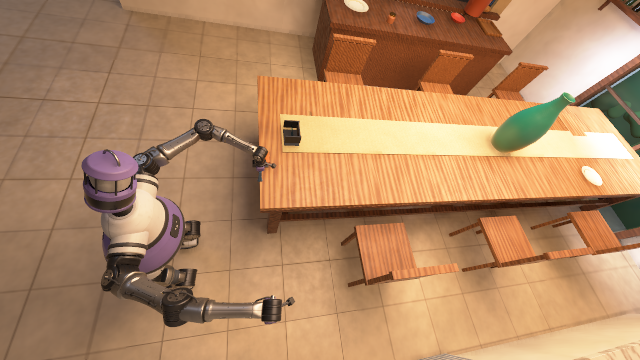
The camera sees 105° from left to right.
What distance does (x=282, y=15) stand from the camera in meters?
3.592

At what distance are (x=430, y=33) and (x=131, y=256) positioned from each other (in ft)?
12.336

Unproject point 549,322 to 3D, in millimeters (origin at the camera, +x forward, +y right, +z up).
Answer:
(2559, 2401, -1491)

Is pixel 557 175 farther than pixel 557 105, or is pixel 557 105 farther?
pixel 557 175

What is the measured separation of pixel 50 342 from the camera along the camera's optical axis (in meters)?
1.657

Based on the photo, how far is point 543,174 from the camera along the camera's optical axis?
2.467 m

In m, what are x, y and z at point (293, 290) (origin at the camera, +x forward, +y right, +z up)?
(2.147, -0.233, -0.970)

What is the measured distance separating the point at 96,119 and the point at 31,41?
1.352m

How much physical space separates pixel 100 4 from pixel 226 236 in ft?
11.859

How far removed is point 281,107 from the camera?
2092 mm

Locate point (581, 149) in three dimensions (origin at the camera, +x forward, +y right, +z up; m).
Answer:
(2.811, 3.005, 0.350)

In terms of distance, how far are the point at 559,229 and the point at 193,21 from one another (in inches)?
225.52

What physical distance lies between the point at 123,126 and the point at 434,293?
11.673ft

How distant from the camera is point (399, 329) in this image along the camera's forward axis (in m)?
2.195

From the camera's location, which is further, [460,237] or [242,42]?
[242,42]

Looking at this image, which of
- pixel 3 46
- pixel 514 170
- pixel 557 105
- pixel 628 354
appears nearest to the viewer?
pixel 628 354

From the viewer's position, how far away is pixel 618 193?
260.2 centimetres

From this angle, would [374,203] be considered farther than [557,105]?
No

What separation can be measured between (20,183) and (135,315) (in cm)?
152.0

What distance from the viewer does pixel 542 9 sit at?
4030 millimetres

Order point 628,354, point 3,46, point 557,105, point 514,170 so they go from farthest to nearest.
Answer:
point 3,46
point 514,170
point 557,105
point 628,354

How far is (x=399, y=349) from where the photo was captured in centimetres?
212.0

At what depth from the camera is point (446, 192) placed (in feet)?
6.788
